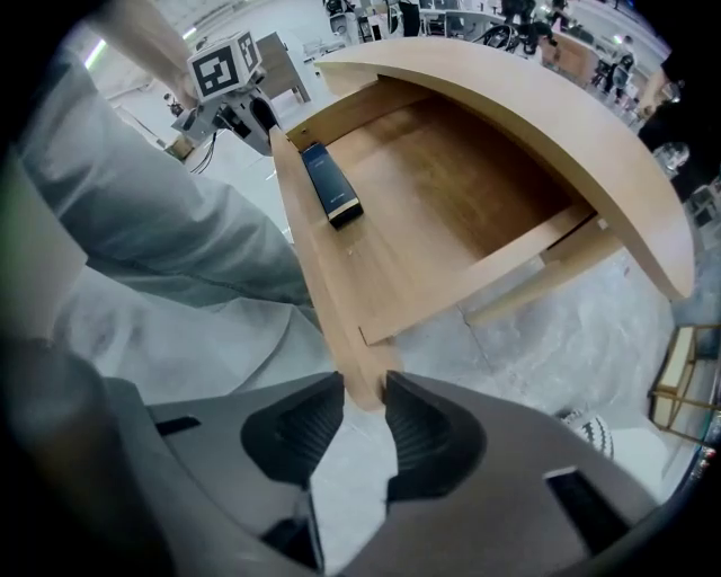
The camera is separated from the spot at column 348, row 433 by 0.432 m.
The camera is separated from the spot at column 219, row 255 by 0.179 m.
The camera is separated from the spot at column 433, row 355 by 0.437 m.
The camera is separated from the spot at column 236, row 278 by 0.216 m.
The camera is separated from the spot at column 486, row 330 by 0.419 m.
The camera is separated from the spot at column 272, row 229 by 0.261 m.
